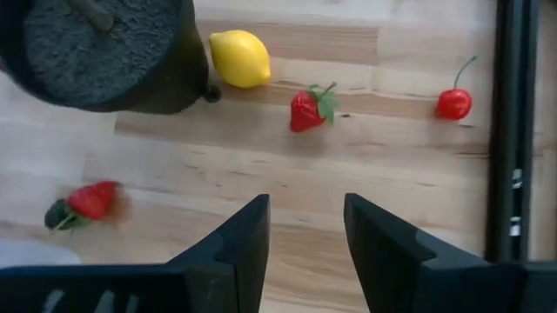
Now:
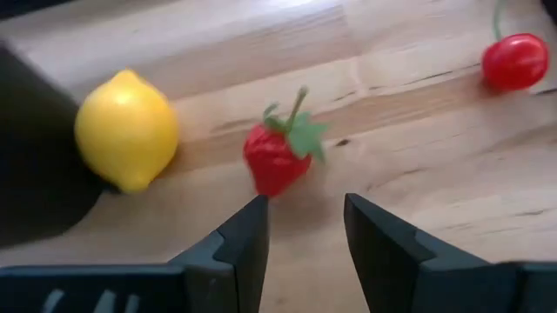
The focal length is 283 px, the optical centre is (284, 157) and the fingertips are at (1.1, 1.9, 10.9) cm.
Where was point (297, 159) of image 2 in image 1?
[319, 117]
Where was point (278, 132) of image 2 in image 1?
[314, 99]
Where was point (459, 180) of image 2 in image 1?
[398, 157]
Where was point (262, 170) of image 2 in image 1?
[298, 117]
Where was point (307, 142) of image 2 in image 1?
[327, 110]
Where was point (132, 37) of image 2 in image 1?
out of view
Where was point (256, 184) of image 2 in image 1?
[291, 123]
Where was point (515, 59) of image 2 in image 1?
[453, 103]
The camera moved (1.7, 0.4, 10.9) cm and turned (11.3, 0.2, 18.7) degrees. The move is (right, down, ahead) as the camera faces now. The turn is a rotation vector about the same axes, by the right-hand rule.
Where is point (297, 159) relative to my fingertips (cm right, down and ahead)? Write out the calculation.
Same point in image 1: (319, 117)
Lens distortion: small
With the camera's turn undone = (319, 117) rotated by (-11.3, -0.2, -18.7) degrees = (312, 163)
Parallax in x = 312 - 297 = 15 px
Pixels from centre = 312 - 284 = 28 px
Depth = (focal length * move right - pixels from centre * move ahead) / parallax = (283 * 1.7 - 28 * 10.9) / 15 = (481.1 - 305.2) / 15 = 175.9 / 15 = 11.7 cm
Right of the camera = (x - centre x) * depth / focal length = (297 - 284) * 11.7 / 283 = 0.5 cm
Down from the camera = (y - centre y) * depth / focal length = (159 - 157) * 11.7 / 283 = 0.1 cm
Offset = (right, down, depth) - fingertips = (0.5, 0.1, 11.7) - (1.1, 1.9, 10.9) = (-0.6, -1.8, 0.8) cm
Between the fingers? maybe
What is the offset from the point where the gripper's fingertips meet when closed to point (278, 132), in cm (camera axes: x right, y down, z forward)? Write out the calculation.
Same point in image 1: (314, 99)
Lens distortion: small
With the camera's turn undone = (314, 99) rotated by (-11.3, -0.2, -18.7) degrees = (302, 148)
Parallax in x = 302 - 278 = 24 px
Pixels from centre = 302 - 284 = 18 px
Depth = (focal length * move right - pixels from centre * move ahead) / parallax = (283 * 1.7 - 18 * 10.9) / 24 = (481.1 - 196.2) / 24 = 284.9 / 24 = 11.9 cm
Right of the camera = (x - centre x) * depth / focal length = (278 - 284) * 11.9 / 283 = -0.3 cm
Down from the camera = (y - centre y) * depth / focal length = (132 - 157) * 11.9 / 283 = -1.1 cm
Offset = (right, down, depth) - fingertips = (-0.3, -1.1, 11.9) - (1.1, 1.9, 10.9) = (-1.4, -3.0, 1.0) cm
Between the fingers? no
